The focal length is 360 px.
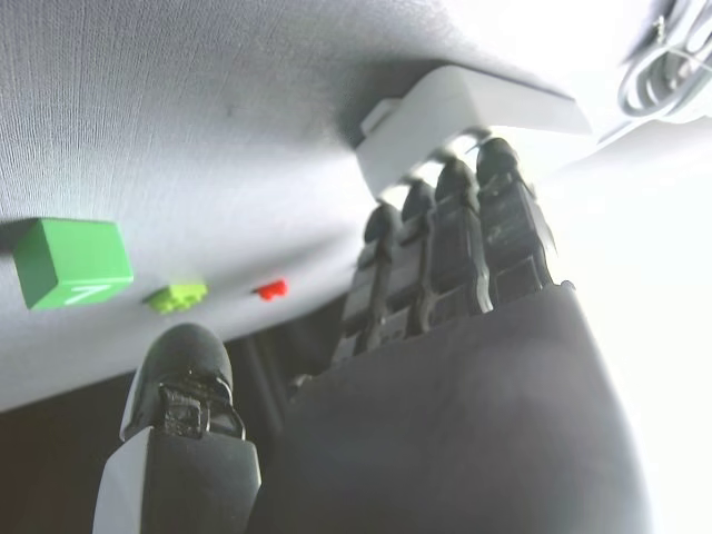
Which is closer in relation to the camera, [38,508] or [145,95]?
[145,95]

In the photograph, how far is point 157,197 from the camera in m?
0.164

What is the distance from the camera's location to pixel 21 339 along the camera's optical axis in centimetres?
25.6

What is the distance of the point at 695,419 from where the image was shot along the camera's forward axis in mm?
543

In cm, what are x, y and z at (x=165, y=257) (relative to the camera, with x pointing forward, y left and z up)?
(22.9, 13.5, 1.7)

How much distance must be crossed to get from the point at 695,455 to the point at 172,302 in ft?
2.402

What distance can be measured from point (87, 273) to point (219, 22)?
0.112m

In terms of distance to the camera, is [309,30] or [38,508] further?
[38,508]

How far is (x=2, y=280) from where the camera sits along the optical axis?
0.172 metres

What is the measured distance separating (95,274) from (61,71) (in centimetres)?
8.5

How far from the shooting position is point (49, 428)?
519mm

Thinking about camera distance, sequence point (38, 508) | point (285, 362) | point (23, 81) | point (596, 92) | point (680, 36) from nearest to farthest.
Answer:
point (23, 81), point (680, 36), point (596, 92), point (38, 508), point (285, 362)

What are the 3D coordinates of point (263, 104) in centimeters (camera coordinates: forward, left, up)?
(13.5, 4.4, 6.7)

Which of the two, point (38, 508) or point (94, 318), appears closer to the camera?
point (94, 318)

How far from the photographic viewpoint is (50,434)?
0.518 m

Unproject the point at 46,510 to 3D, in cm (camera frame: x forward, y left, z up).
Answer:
(49.5, 46.9, -31.7)

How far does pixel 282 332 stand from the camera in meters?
0.852

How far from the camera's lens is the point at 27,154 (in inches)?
4.33

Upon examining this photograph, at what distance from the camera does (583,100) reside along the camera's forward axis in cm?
26.2

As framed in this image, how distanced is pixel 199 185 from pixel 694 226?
65.0cm

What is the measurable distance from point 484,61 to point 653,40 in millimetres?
132

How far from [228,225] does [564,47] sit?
20.8cm

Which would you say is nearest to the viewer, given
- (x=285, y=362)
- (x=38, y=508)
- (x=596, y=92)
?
(x=596, y=92)
